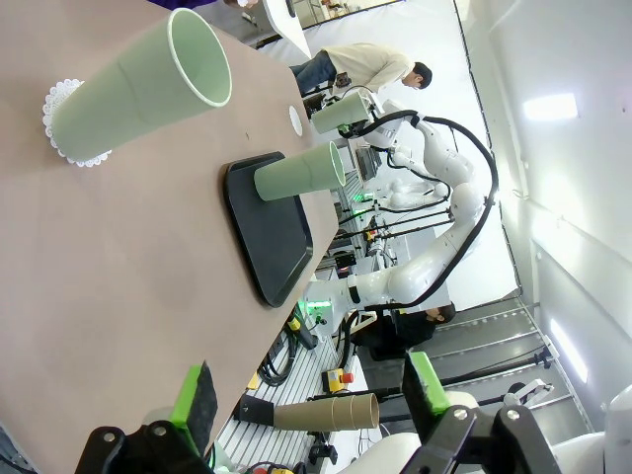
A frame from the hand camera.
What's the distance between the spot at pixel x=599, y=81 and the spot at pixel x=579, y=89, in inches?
Looks like 12.1 inches.
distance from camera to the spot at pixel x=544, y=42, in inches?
Maybe 97.5 inches.
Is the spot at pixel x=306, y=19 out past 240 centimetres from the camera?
Yes.
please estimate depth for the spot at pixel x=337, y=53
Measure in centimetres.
That's 239.1 centimetres.
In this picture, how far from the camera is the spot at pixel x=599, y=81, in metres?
Roughly 1.961 metres from the viewpoint.
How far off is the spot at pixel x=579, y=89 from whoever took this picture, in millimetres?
It's 2264 millimetres away.
